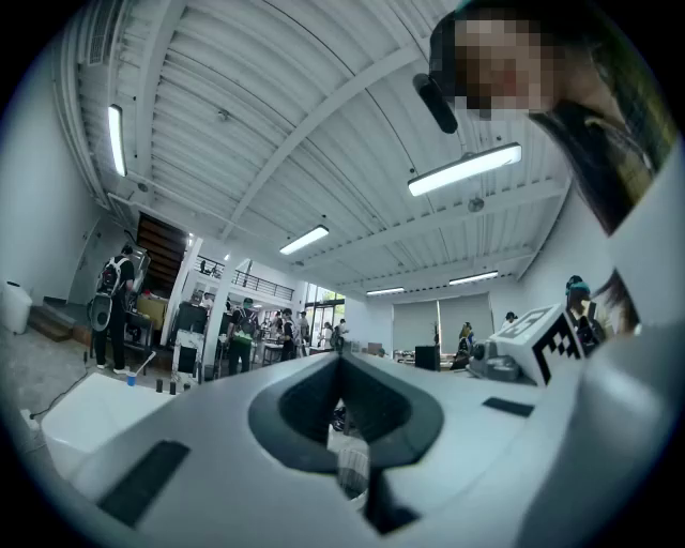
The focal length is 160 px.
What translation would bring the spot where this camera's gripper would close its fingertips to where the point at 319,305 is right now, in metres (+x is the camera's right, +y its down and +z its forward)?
(-0.650, 0.955, 4.655)

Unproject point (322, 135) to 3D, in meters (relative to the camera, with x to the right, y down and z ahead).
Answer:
(-0.169, -1.283, 1.234)

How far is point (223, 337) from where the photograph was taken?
8.411 ft

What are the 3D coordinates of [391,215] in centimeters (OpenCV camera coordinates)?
(72.7, -81.7, 219.3)

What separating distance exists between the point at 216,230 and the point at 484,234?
5003 mm

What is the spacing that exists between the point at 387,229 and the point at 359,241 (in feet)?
1.848

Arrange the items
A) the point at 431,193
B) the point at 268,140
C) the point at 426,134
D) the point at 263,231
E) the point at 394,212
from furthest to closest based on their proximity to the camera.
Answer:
the point at 263,231
the point at 394,212
the point at 431,193
the point at 268,140
the point at 426,134

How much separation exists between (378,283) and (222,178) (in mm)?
4080

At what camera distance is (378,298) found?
5.195 m

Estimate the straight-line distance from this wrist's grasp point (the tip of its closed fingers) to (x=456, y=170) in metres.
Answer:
1.717

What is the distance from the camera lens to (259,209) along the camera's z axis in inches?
87.65

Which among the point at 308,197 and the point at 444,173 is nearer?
the point at 444,173

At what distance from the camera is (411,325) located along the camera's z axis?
4594 mm

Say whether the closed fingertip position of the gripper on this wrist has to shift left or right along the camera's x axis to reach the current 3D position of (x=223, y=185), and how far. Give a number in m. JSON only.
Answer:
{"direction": "left", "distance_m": 1.624}

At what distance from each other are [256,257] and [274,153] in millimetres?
2568

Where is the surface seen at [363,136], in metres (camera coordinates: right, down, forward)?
(0.208, -1.255, 1.218)

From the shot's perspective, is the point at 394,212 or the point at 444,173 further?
the point at 394,212

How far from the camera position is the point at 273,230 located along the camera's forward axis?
9.044 feet

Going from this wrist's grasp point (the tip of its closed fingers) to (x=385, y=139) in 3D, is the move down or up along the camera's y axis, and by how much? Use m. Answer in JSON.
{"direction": "up", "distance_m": 1.290}

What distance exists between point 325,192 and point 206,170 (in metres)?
1.619

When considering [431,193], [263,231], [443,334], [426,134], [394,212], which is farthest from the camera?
[443,334]

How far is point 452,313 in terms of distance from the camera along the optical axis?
4157mm

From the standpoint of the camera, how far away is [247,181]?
5.712 ft

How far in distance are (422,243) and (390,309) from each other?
2684 mm

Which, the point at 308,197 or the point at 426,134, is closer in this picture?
the point at 426,134

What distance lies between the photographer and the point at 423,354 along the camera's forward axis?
2.595 metres

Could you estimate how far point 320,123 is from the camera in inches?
44.41
